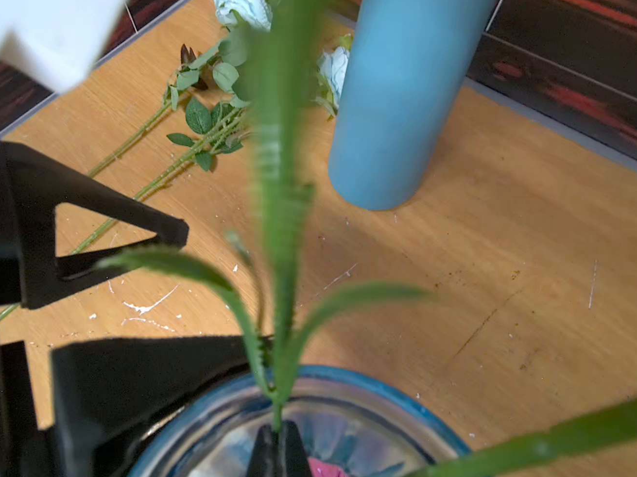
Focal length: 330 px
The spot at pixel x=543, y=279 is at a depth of 35 centimetres.
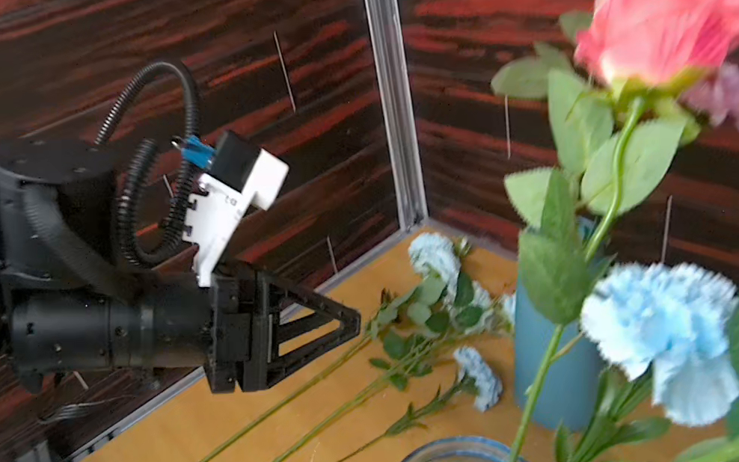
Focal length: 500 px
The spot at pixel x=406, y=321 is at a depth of 75 centimetres.
